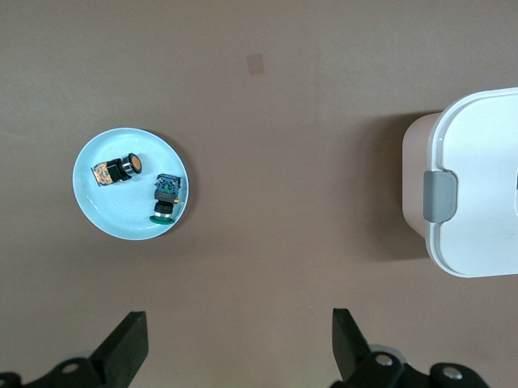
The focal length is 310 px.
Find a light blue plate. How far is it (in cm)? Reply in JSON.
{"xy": [119, 208], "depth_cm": 52.9}
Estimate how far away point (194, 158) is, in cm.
51.6
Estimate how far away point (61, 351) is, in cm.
58.7
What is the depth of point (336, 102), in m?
0.500
